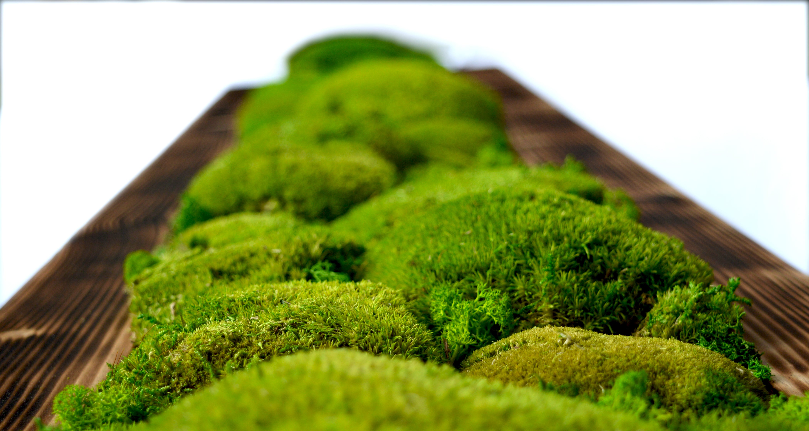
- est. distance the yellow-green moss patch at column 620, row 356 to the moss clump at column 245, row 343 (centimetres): 9
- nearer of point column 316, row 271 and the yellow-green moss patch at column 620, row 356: yellow-green moss patch at column 620, row 356
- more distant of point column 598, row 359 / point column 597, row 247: point column 597, row 247
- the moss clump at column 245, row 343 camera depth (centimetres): 18
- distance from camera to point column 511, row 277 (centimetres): 21
